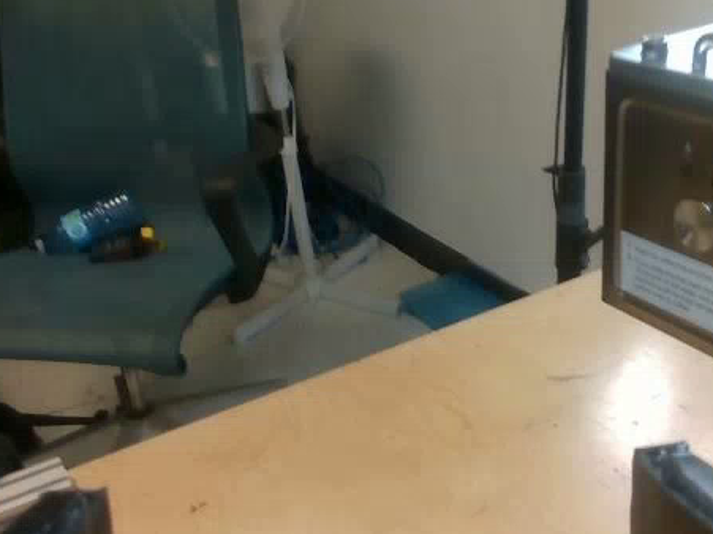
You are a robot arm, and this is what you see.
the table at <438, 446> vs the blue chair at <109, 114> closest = the table
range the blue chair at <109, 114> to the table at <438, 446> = 1.1 m
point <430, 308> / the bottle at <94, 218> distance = 1.0 m
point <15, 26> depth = 1.7 m
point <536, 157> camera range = 2.0 m
